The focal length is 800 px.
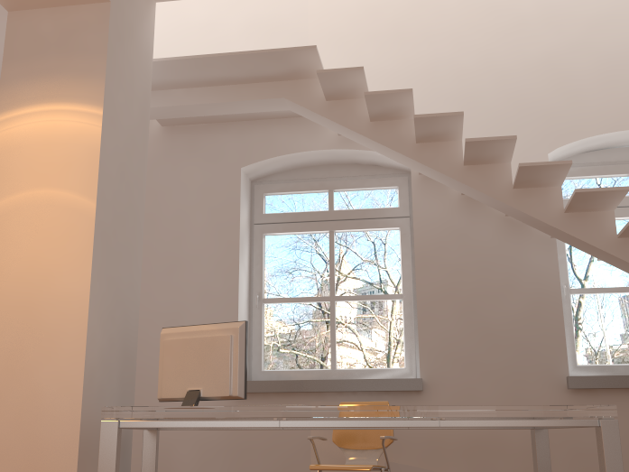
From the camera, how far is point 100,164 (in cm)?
425

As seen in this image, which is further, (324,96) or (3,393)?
(324,96)

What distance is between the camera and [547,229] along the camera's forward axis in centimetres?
516

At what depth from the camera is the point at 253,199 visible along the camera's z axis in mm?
6470

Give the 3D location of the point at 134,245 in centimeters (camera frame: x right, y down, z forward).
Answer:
(-106, 6, 469)

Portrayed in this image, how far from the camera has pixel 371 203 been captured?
814 cm

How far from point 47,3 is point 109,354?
6.59 ft

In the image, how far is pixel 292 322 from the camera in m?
7.97

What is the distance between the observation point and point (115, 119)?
448 centimetres

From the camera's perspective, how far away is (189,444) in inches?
226

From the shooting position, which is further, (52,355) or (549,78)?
(549,78)

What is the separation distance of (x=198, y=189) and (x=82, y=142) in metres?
1.95

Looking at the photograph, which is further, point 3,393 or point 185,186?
point 185,186

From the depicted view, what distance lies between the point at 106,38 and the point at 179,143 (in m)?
1.93

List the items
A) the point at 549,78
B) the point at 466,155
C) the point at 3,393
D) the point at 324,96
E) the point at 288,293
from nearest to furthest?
the point at 3,393
the point at 466,155
the point at 324,96
the point at 549,78
the point at 288,293

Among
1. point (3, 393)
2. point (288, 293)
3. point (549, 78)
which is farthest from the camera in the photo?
point (288, 293)

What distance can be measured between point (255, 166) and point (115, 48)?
1.94m

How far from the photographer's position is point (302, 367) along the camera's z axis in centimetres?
784

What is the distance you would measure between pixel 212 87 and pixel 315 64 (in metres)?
0.80

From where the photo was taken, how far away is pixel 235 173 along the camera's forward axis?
20.2 feet

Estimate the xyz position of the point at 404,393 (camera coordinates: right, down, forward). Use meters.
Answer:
(0.62, 1.09, 5.59)

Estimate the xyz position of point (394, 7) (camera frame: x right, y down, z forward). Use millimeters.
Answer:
(639, -1815, 6303)

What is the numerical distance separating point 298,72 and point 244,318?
190 centimetres
